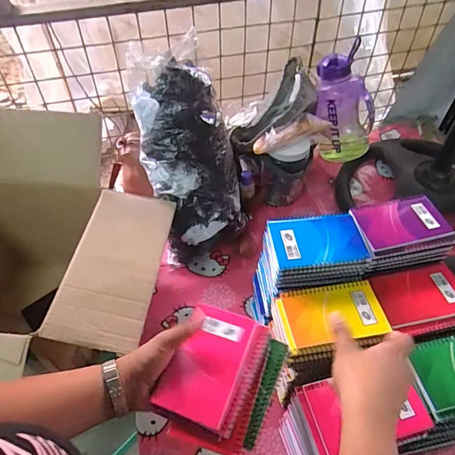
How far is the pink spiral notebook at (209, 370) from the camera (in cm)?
45.4
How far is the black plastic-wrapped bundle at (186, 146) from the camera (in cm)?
73.9
